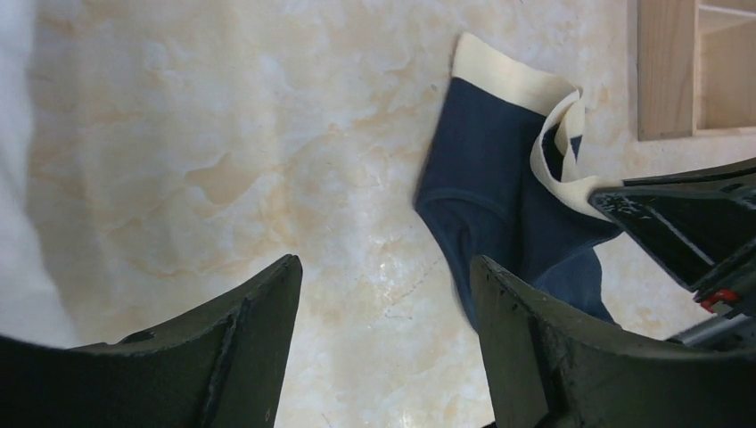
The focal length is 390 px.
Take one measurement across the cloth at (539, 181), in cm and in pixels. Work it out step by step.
Actual size ~ 13.4 cm
Endpoints: (420, 180), (621, 183)
Apparent size = sqrt((621 - 420)**2 + (183 - 180)**2) = 201 px
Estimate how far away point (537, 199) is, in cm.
31.3
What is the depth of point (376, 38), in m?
0.272
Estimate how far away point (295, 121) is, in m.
0.254
